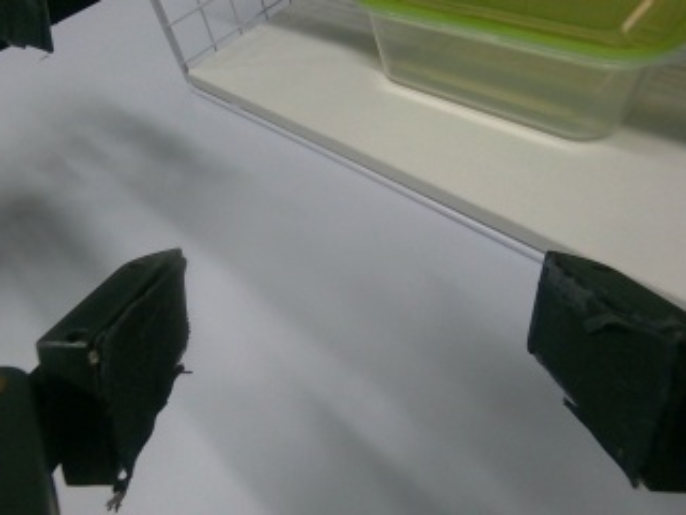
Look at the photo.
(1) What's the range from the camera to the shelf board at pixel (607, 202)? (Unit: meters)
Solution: ~0.20 m.
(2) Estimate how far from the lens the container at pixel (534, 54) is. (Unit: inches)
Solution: ~8 in.
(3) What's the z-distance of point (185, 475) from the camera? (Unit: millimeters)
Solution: ~164 mm.
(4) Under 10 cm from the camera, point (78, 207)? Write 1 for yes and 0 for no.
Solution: 0
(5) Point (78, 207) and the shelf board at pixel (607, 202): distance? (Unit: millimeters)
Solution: ~272 mm.
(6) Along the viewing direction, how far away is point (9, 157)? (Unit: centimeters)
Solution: ~30 cm.
